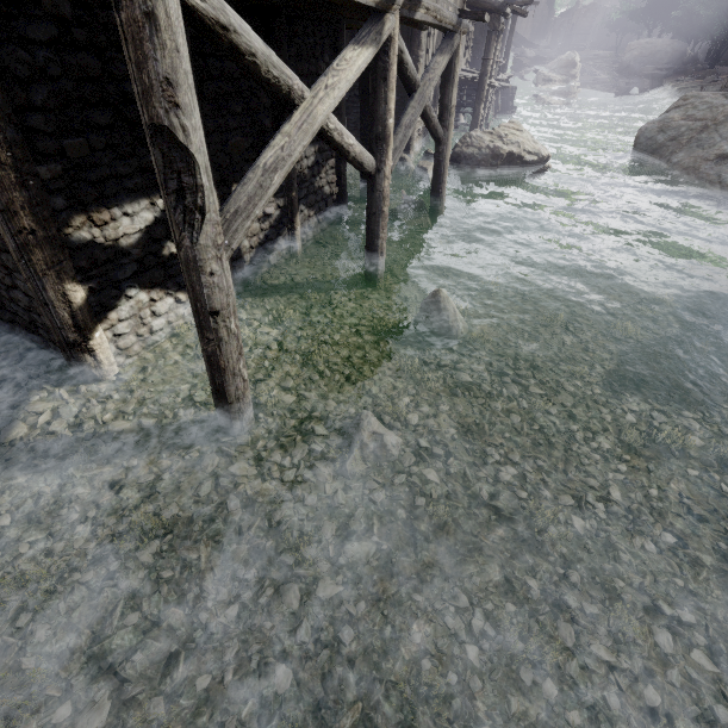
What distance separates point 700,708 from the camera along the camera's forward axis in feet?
10.5

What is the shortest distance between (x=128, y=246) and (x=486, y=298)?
21.9 feet

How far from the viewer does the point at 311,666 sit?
124 inches

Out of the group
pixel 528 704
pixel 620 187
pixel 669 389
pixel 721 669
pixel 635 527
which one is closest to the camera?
pixel 528 704

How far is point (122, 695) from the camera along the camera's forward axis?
2.88 meters

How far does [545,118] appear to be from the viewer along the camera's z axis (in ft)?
94.9

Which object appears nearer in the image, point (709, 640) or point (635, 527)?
point (709, 640)

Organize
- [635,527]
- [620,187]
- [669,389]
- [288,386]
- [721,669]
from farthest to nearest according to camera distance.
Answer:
[620,187], [669,389], [288,386], [635,527], [721,669]

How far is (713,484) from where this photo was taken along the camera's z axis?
4.99m

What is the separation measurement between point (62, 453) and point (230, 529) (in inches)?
90.6

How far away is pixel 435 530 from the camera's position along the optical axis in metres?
4.20

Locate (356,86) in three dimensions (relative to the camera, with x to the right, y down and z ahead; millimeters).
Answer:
(-282, -10487, 14610)

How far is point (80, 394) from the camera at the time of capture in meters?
5.10

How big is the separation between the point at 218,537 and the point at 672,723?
13.9 feet

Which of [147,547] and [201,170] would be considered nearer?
[201,170]

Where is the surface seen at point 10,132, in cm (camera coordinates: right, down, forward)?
(-346, -226, 370)

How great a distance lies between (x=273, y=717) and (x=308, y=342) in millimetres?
4828

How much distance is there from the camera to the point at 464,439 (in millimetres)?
5261

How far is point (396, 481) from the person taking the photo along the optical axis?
462 cm

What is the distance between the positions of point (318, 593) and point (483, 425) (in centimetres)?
315

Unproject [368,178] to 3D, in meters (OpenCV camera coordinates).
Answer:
(0.08, -3.46, 7.18)

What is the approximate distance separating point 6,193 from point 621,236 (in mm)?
14105

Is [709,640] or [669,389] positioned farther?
[669,389]
